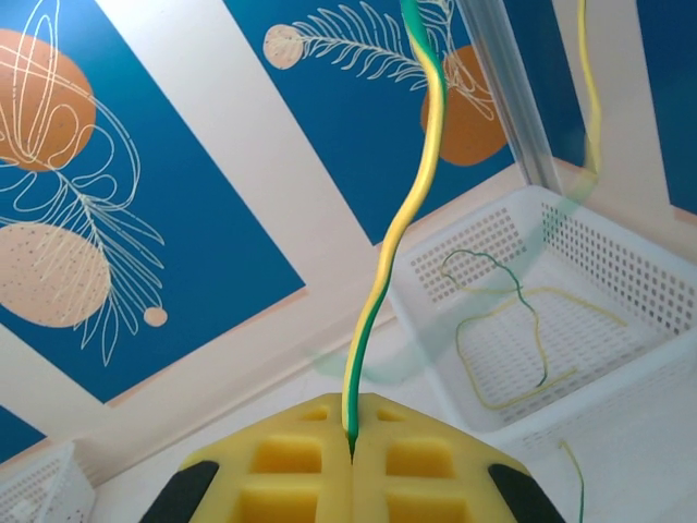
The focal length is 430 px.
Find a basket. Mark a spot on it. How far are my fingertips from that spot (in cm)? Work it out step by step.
Where the fingertips would meet: at (352, 414), depth ~ 9.4 cm
Basket: at (613, 299), depth ~ 50.8 cm
Forward = object depth - fingertip depth = 50.8 - 9.4 = 41.4 cm
Right of the fingertips ~ 31.8 cm
Down from the fingertips ~ 1.1 cm
Total distance = sqrt(forward**2 + right**2 + down**2) = sqrt(41.4**2 + 31.8**2 + 1.1**2) = 52.2 cm
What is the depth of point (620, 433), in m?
0.406
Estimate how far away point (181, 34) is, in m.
0.506
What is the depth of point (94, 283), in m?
0.631
